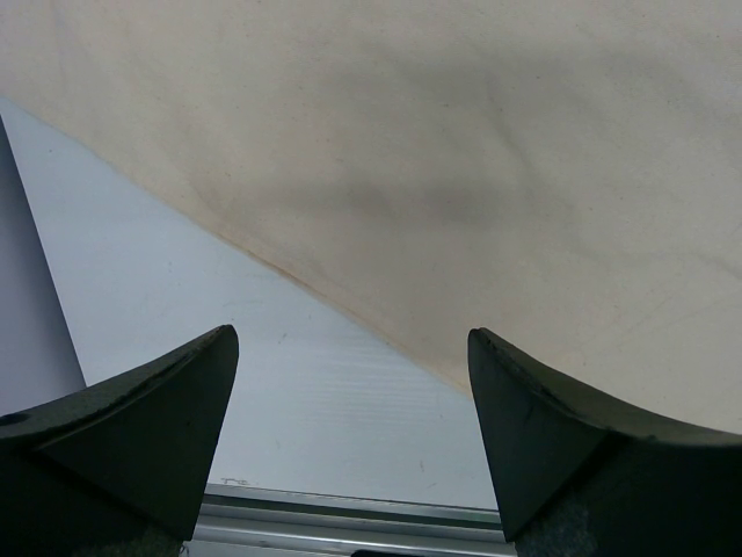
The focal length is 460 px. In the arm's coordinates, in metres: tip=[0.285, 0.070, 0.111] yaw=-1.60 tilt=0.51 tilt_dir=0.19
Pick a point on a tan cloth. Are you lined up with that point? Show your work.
Tan cloth: pixel (518, 168)
Spot straight below the gripper: (384, 246)
Error right in the picture ~ 0.063 m
Error up in the picture ~ 0.041 m
Picture right, in the arm's axes = (cos(yaw), sin(yaw)) = (cos(-1.60), sin(-1.60)) = (-0.029, -1.000)
Picture up, in the arm's axes = (-sin(yaw), cos(yaw)) = (1.000, -0.029)
Move = error right * picture right + error up * picture up = 0.063 * (-0.029, -1.000) + 0.041 * (1.000, -0.029) = (0.039, -0.064) m
Goal = tip + move = (0.285, 0.070) + (0.039, -0.064) = (0.324, 0.006) m
Distance to move = sqrt(0.039**2 + (-0.064)**2) = 0.075 m
Lined up (within 0.02 m)? 0.075 >= 0.02, so no
